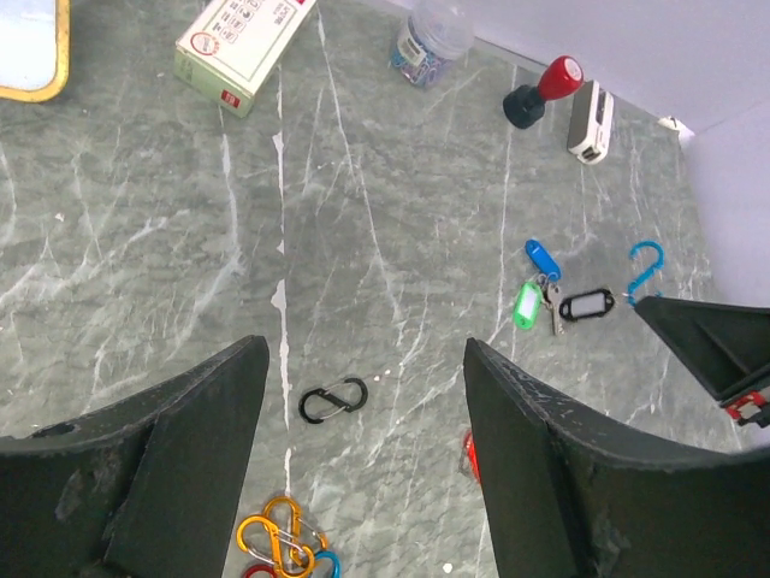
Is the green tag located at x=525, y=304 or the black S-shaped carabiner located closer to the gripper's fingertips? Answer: black S-shaped carabiner
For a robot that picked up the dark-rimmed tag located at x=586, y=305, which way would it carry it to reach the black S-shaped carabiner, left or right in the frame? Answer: left
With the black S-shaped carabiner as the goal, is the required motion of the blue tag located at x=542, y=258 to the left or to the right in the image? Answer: left
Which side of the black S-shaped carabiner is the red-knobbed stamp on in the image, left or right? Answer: right
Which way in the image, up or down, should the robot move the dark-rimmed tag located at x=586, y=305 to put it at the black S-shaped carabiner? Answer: down
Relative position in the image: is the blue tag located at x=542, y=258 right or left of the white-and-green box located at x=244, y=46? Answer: right
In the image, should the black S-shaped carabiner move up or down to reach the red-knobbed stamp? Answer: up
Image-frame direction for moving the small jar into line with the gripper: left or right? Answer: left
